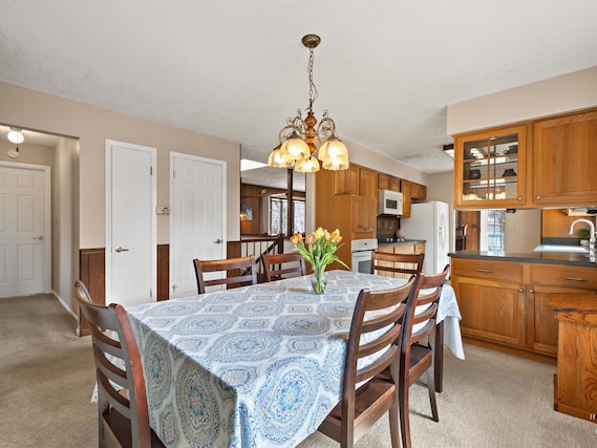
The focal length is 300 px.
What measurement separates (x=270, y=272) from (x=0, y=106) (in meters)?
2.85

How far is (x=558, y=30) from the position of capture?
1928mm

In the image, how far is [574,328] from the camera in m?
1.85

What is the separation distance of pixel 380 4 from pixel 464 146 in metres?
1.93

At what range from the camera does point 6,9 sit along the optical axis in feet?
5.96

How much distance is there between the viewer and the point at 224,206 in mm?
4365

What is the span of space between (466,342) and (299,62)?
2956 millimetres

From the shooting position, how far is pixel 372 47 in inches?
83.5

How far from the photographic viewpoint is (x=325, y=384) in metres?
1.03

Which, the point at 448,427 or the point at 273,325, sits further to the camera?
the point at 448,427

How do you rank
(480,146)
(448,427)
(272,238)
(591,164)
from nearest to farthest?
(448,427)
(591,164)
(480,146)
(272,238)

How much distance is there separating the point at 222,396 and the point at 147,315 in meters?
0.76

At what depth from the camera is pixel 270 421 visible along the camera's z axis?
85 centimetres

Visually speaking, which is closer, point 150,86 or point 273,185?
point 150,86

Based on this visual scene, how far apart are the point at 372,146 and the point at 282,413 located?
4.47m

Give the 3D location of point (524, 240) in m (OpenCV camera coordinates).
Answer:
(3.29, 0.24, 4.38)

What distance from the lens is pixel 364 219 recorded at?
4.47m

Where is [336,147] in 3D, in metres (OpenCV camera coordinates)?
(0.25, -0.50, 1.98)

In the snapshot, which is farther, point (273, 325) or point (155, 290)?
point (155, 290)

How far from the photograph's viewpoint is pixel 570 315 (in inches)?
72.8

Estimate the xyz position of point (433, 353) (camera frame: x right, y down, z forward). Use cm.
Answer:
(83, 79, 186)

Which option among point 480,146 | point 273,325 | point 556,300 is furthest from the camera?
point 480,146

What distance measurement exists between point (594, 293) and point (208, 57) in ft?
11.0
